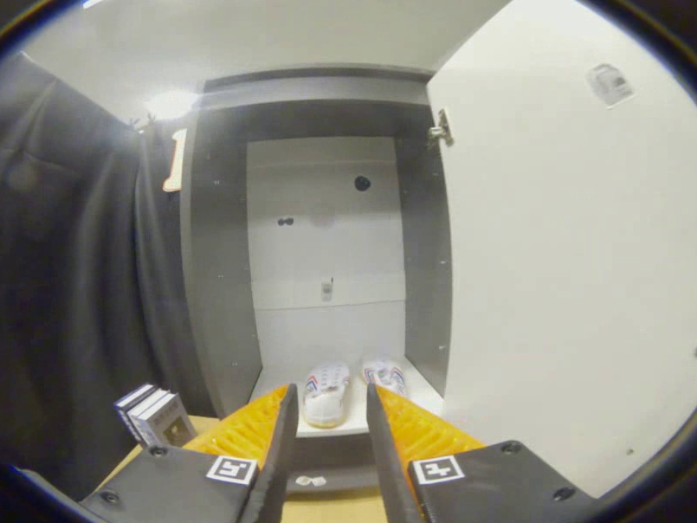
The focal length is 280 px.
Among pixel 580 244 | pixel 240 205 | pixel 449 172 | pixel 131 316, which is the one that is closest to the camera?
pixel 580 244

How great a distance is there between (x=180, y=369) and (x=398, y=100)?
1051mm

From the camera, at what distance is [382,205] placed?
628 mm

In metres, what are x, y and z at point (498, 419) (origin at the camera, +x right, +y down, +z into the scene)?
(0.201, 0.236, 0.281)

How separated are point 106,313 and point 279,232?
2.156 feet

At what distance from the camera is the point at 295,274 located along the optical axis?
0.606 metres

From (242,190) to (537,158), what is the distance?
0.504 meters

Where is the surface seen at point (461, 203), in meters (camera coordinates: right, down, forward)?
(0.156, -0.094, 0.366)

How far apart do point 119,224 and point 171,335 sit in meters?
0.467

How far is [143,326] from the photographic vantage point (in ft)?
2.495

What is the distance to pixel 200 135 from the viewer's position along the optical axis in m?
0.310

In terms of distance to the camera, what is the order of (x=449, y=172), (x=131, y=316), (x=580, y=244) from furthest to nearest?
1. (x=131, y=316)
2. (x=449, y=172)
3. (x=580, y=244)

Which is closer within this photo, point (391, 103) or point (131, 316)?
point (391, 103)

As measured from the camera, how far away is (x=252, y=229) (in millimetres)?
594

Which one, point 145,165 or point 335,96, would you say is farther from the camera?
point 145,165

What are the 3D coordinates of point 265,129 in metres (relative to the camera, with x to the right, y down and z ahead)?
(-0.172, -0.320, 0.519)

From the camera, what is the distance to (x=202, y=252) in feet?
1.098

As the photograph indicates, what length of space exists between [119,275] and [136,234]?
169mm

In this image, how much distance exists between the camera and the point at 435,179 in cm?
44.8

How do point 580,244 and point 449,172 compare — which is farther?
point 449,172

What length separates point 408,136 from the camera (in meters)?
0.530

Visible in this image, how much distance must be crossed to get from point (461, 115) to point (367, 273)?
0.415 meters

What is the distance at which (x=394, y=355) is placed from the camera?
0.632m
